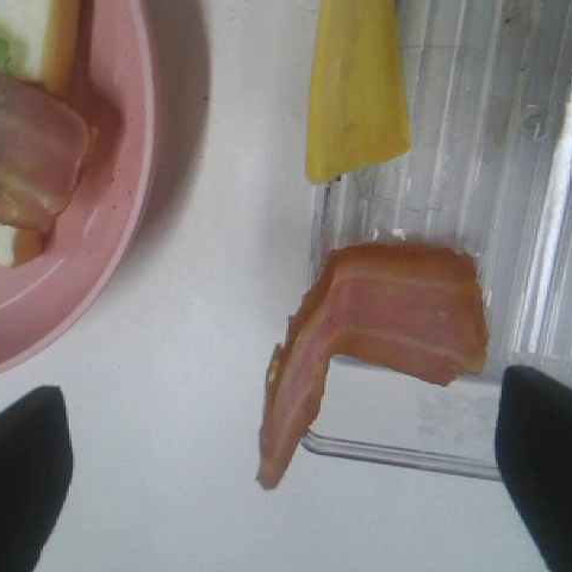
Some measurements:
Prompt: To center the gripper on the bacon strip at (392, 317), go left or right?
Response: Right.

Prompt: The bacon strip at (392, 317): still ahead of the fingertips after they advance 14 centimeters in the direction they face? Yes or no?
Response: No.

